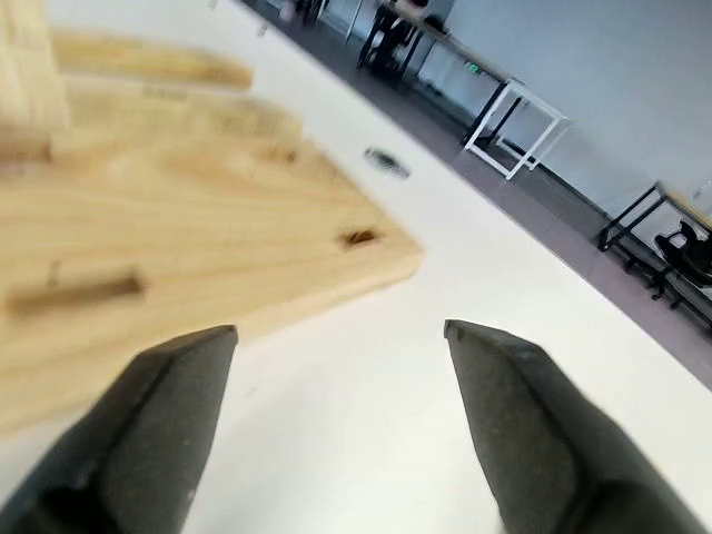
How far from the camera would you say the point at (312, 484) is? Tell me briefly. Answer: Maybe 13.9 centimetres.
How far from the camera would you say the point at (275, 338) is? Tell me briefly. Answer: Maybe 17.6 centimetres.
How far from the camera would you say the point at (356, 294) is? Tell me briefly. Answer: Maybe 21.6 centimetres.
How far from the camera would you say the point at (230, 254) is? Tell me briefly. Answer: Maybe 17.4 centimetres.
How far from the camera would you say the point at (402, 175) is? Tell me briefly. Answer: Maybe 38.3 centimetres.
